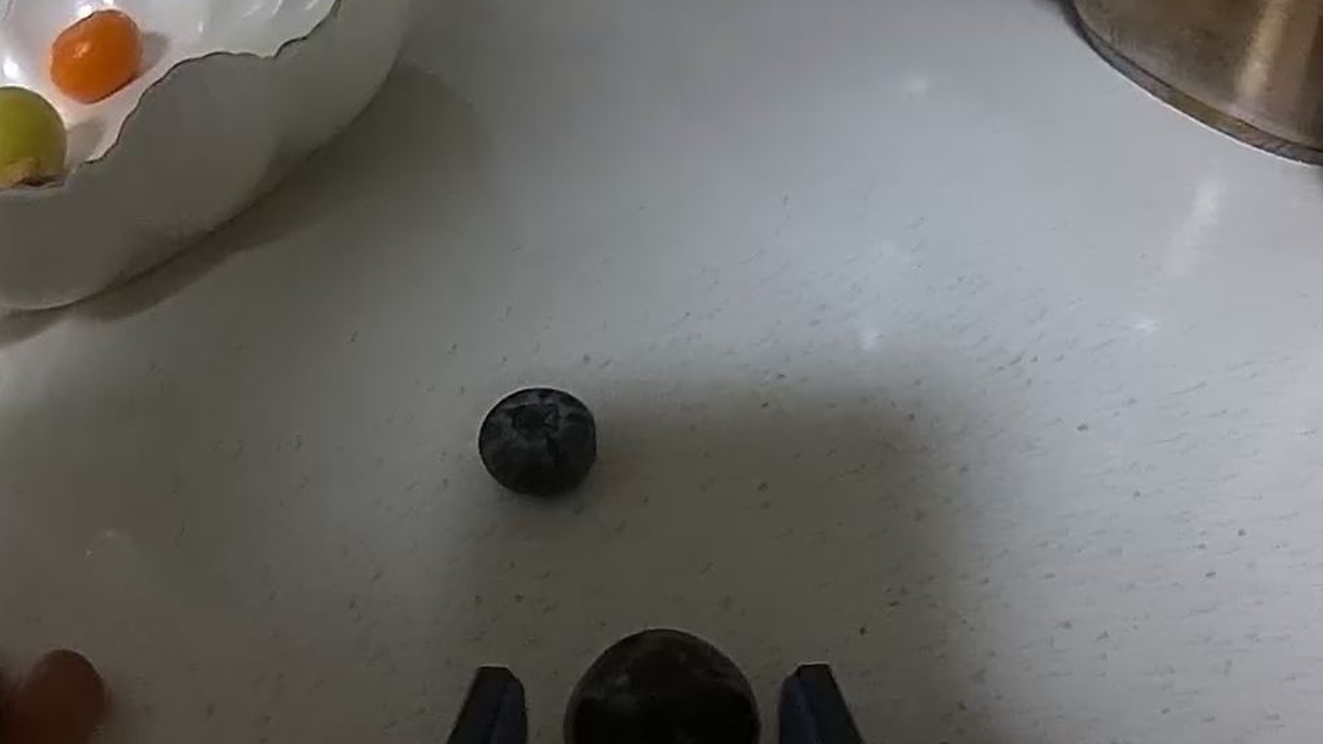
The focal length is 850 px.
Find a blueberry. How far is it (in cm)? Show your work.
Pixel: (537, 438)
Opposite edges: (479, 441), (596, 441)
Apparent span = 596 - 479 = 117 px
Physical span ~ 2.3 cm
Distance from the camera = focal length * physical span / apparent span = 850 * 2.3 / 117 = 16.7 cm
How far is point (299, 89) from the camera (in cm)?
18.7
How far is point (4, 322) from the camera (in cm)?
21.8
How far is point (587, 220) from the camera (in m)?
0.22
